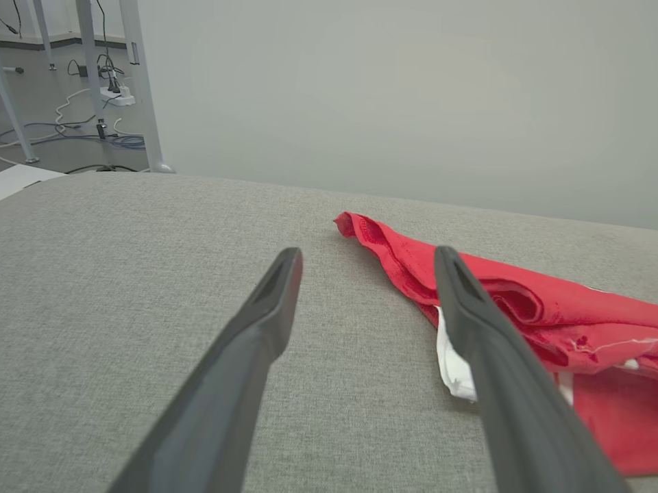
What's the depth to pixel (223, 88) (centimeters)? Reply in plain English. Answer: 58.1 cm or so.
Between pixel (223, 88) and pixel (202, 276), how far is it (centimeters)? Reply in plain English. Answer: roughly 43.8 cm
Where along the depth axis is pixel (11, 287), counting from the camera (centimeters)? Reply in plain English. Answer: The depth is 25.0 cm.
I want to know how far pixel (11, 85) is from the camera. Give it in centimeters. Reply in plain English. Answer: Close to 171.1 cm.
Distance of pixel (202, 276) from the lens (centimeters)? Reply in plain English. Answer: I'd estimate 26.9 cm.
